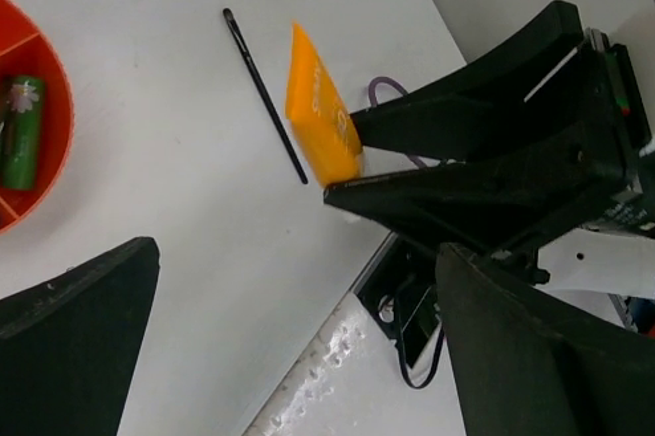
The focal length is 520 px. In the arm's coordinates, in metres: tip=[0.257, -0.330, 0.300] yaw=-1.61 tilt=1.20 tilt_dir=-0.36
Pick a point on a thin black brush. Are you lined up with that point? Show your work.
Thin black brush: pixel (265, 97)
Spot straight below the gripper: (53, 274)
Gap right in the image: about 0.162 m
Gap up in the image: about 0.165 m
Image right, in the arm's axes = (cos(yaw), sin(yaw)) = (cos(-1.61), sin(-1.61)) = (-0.039, -0.999)
Image up, in the arm's axes = (-sin(yaw), cos(yaw)) = (0.999, -0.039)
Move = gap right * image right + gap up * image up = 0.162 * (-0.039, -0.999) + 0.165 * (0.999, -0.039) = (0.159, -0.168) m
New position = tip + move = (0.257, -0.330) + (0.159, -0.168) = (0.416, -0.498) m
Distance to move = sqrt(0.159^2 + (-0.168)^2) = 0.231 m
Lined up (within 0.02 m)? 0.231 >= 0.02, so no
